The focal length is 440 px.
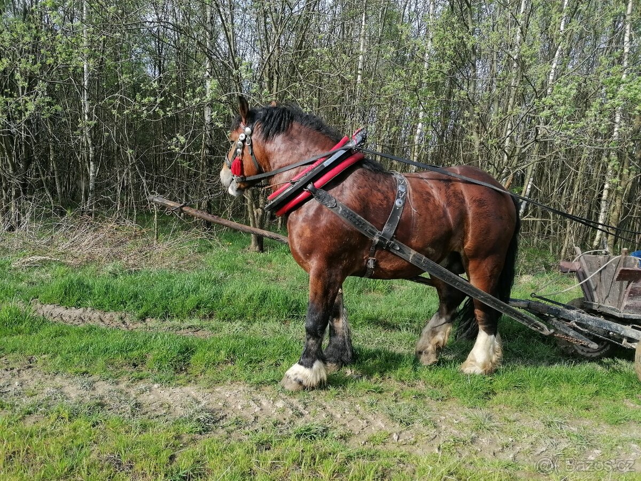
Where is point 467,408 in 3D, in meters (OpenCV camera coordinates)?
(1.08, 1.23, 3.21)

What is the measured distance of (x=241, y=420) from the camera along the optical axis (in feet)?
9.29

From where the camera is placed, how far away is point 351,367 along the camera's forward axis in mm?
3760

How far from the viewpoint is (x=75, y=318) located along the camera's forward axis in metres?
4.67

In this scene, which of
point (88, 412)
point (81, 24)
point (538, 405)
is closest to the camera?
point (88, 412)

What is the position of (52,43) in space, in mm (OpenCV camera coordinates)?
(-4458, -3276, 7273)

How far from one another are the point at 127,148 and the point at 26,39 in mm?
2262

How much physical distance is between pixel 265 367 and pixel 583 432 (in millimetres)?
2350

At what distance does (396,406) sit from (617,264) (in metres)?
2.75

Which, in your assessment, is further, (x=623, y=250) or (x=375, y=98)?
(x=375, y=98)

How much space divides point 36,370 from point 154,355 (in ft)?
2.77

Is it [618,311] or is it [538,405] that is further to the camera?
[618,311]

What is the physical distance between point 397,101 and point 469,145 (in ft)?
8.83

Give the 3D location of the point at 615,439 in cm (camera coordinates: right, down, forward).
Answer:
(194, 131, 287)

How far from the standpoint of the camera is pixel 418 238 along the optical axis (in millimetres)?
3322

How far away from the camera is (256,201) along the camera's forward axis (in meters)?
9.29

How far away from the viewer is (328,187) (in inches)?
126

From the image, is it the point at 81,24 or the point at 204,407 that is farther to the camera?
the point at 81,24

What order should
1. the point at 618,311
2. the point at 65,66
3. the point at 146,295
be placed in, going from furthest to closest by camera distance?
the point at 65,66 → the point at 146,295 → the point at 618,311

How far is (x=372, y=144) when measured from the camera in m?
9.35

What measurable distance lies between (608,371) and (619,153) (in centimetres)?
809

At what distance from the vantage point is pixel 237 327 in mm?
4668

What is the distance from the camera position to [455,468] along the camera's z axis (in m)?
2.42
